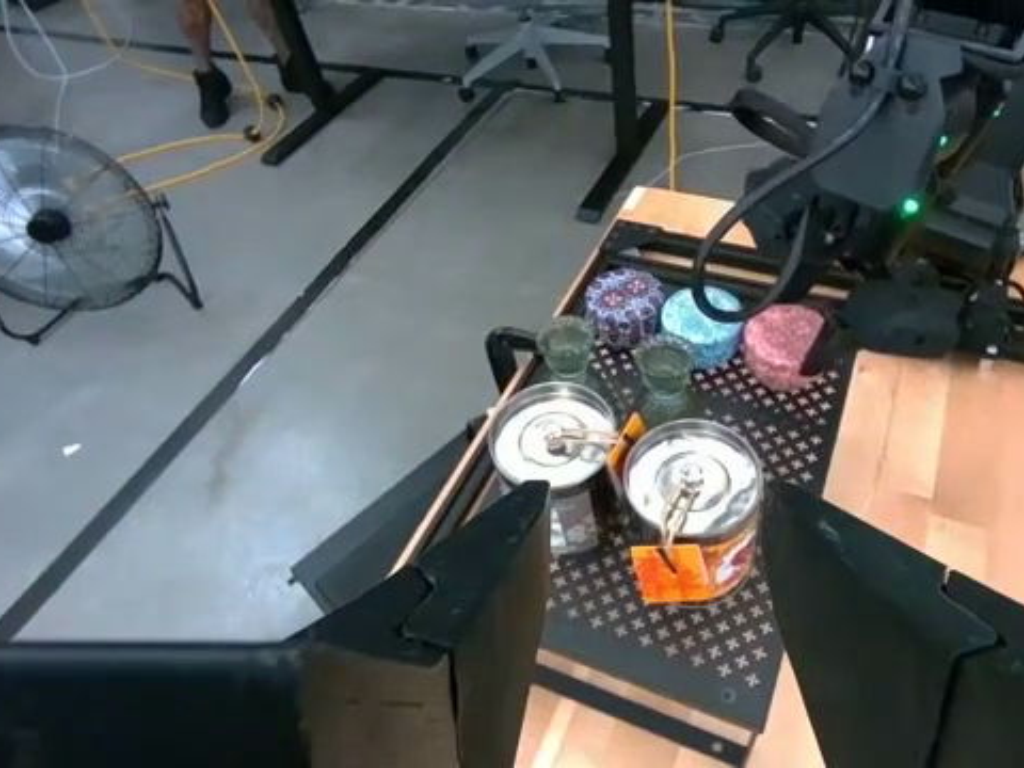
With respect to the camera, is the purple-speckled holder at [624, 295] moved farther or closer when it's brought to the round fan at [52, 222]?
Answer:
Farther.
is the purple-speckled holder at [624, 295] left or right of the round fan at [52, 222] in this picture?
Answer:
Right.
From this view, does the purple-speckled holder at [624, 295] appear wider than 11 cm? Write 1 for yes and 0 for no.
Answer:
0
